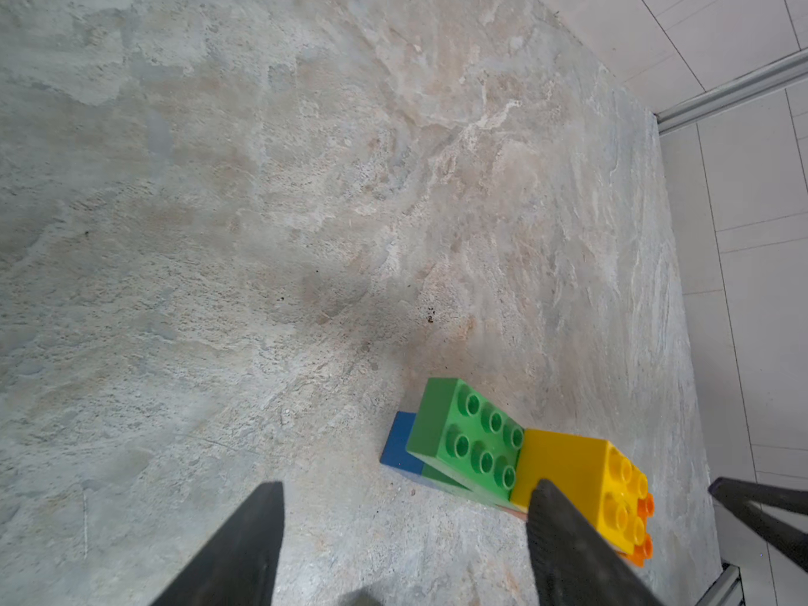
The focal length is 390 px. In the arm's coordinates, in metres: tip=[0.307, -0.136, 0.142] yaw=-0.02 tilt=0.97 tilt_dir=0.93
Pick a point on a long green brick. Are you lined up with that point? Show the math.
Long green brick: at (469, 437)
Going straight down, the gripper lands at: (233, 443)
Error right in the image ≈ 0.063 m
Error up in the image ≈ 0.004 m
Image right, in the arm's axes = (cos(yaw), sin(yaw)) = (cos(-0.02), sin(-0.02)) = (1.000, -0.020)
Image up, in the arm's axes = (-sin(yaw), cos(yaw)) = (0.020, 1.000)
Move = error right * image right + error up * image up = 0.063 * (1.000, -0.020) + 0.004 * (0.020, 1.000) = (0.063, 0.003) m
Target = tip + move = (0.307, -0.136) + (0.063, 0.003) = (0.370, -0.133) m
Distance to move = sqrt(0.063^2 + 0.003^2) = 0.063 m
Lined up (within 0.02 m)? 0.063 >= 0.02, so no
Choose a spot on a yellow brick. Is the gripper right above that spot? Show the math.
Yellow brick: at (572, 474)
Going straight down, the gripper lands at: (233, 443)
Error right in the image ≈ 0.097 m
Error up in the image ≈ -0.009 m
Image right, in the arm's axes = (cos(yaw), sin(yaw)) = (cos(-0.02), sin(-0.02)) = (1.000, -0.020)
Image up, in the arm's axes = (-sin(yaw), cos(yaw)) = (0.020, 1.000)
Move = error right * image right + error up * image up = 0.097 * (1.000, -0.020) + (-0.009) * (0.020, 1.000) = (0.097, -0.011) m
Target = tip + move = (0.307, -0.136) + (0.097, -0.011) = (0.404, -0.147) m
Distance to move = sqrt(0.097^2 + (-0.011)^2) = 0.098 m
Lined up (within 0.02 m)? 0.098 >= 0.02, so no
